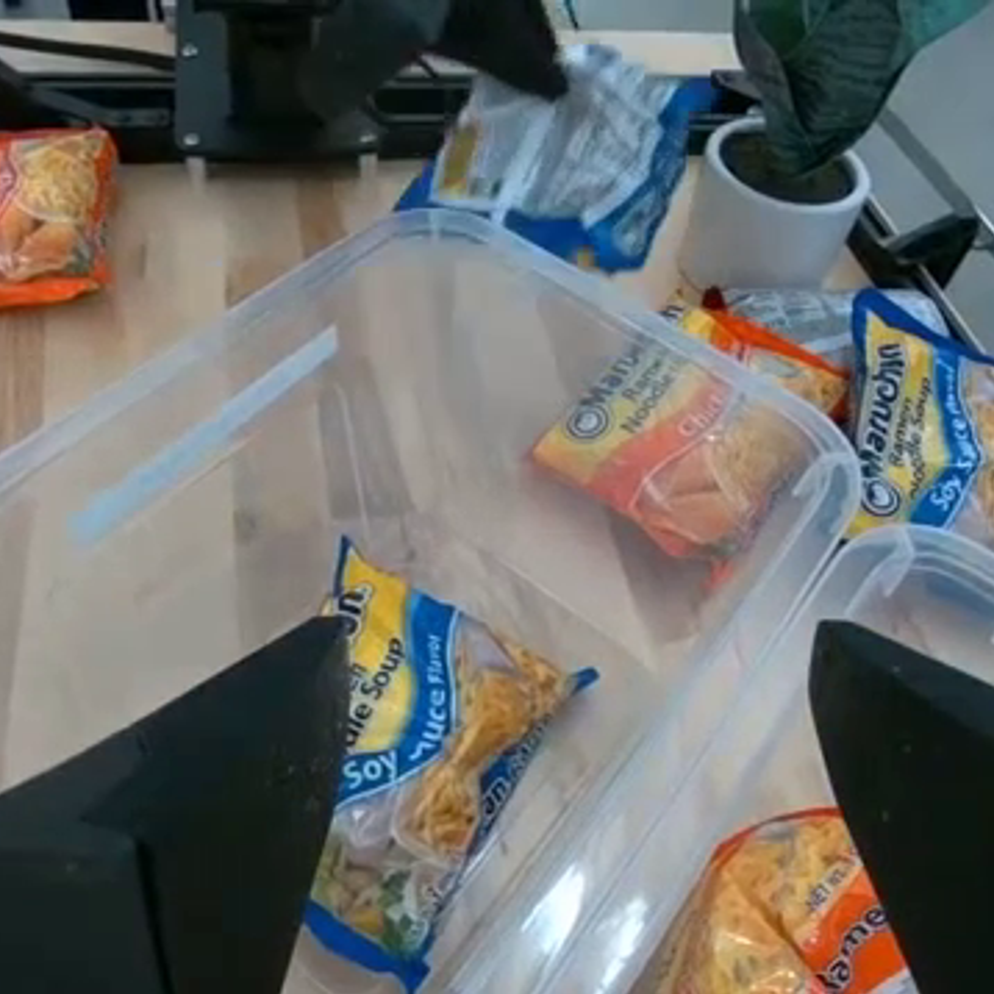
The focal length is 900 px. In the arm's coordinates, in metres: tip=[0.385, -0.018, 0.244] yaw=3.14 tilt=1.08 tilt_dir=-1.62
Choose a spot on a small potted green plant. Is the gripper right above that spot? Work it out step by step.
Small potted green plant: at (826, 51)
Where the gripper would land: (506, 918)
Offset right in the picture ~ 0.151 m
Offset up in the picture ~ 0.390 m
Picture right, in the arm's axes = (cos(yaw), sin(yaw)) = (cos(3.14), sin(3.14)) = (-1.000, 0.002)
Picture up, in the arm's axes = (-sin(yaw), cos(yaw)) = (-0.002, -1.000)
Move = offset right * picture right + offset up * picture up = 0.151 * (-1.000, 0.002) + 0.390 * (-0.002, -1.000) = (-0.152, -0.390) m
Goal = tip + move = (0.385, -0.018) + (-0.152, -0.390) = (0.233, -0.408) m
Length of the move = sqrt((-0.152)**2 + (-0.390)**2) = 0.419 m
Lined up (within 0.02 m)? 0.419 >= 0.02, so no
